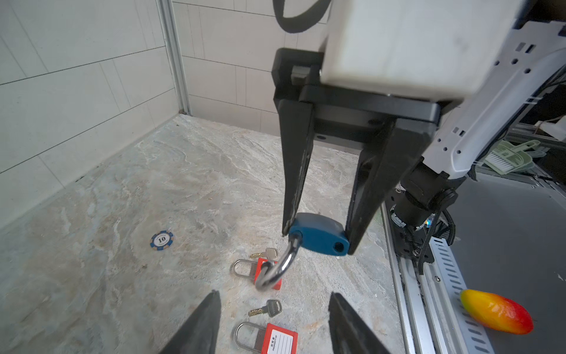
Which fits the blank to make this true, closer to or farther from: 'the blue padlock at pixel [321, 231] is ___ the camera than the key at pixel [272, 309]'?
closer to

Were the blue padlock at pixel [321, 231] swapped with the poker chip at pixel [162, 240], would the blue padlock at pixel [321, 231] move toward the right side of the frame?
no

To bring the poker chip at pixel [162, 240] toward the blue padlock at pixel [321, 231], should the gripper drag it leftward in the image?
no

A rope from the camera is just long enough to reach the blue padlock at pixel [321, 231]. Would it reach the key at pixel [272, 309] too?
no

